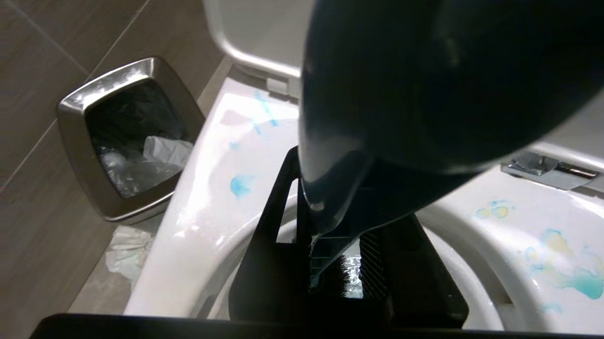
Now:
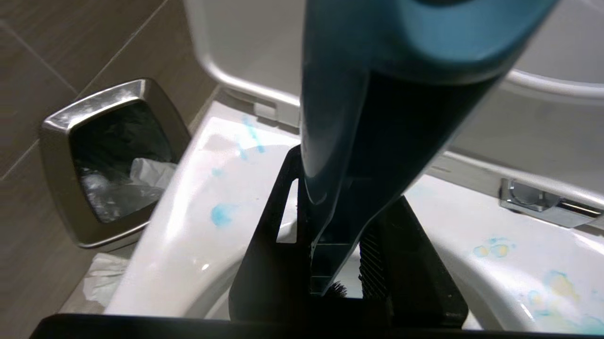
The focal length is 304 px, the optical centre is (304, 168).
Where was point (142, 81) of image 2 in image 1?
[151, 59]
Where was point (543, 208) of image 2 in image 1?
[542, 172]
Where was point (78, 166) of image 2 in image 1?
[95, 145]
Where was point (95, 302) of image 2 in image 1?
[117, 274]
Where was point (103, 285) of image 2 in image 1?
[124, 258]
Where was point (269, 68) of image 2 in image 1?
[281, 43]
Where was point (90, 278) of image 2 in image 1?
[111, 252]
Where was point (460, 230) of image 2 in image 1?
[463, 194]
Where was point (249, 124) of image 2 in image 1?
[262, 99]
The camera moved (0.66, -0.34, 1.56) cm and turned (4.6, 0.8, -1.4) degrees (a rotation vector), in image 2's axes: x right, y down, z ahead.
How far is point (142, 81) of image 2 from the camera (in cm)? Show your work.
Same point in image 1: (151, 59)
Lens distortion: small
Without the rotation = (151, 59) rotated by (-4.6, -0.8, 1.4) degrees = (152, 82)
Parallax in x = 152 - 142 = 10 px
Pixels from centre = 152 - 304 = -152 px
Depth = (focal length * move right - pixels from centre * move ahead) / parallax = (304 * 0.66 - (-152) * 1.56) / 10 = (200.64 - (-237.12)) / 10 = 437.76 / 10 = 43.8 cm
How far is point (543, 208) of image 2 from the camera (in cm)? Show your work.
Same point in image 1: (542, 172)
Lens distortion: small
Without the rotation = (542, 172) rotated by (-4.6, -0.8, 1.4) degrees = (536, 202)
Parallax in x = 536 - 543 = -7 px, too small to triangulate
Depth by eye ≈ 22.7 cm
